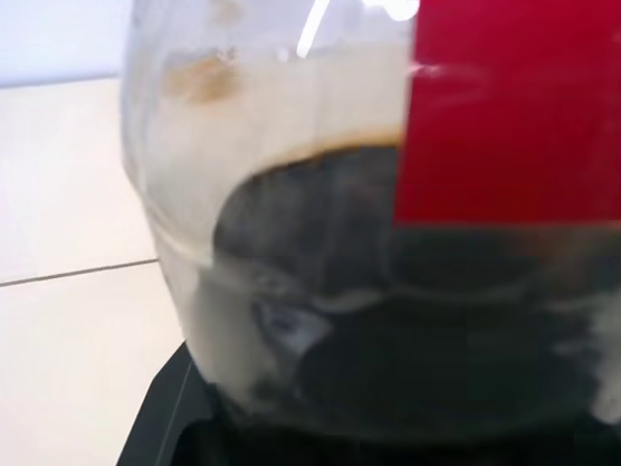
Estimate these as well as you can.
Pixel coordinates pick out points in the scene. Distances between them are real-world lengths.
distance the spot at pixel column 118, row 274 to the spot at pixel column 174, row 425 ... 19 cm
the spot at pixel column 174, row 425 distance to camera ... 7 cm
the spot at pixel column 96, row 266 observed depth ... 24 cm
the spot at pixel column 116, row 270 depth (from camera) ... 24 cm
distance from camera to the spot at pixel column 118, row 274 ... 24 cm
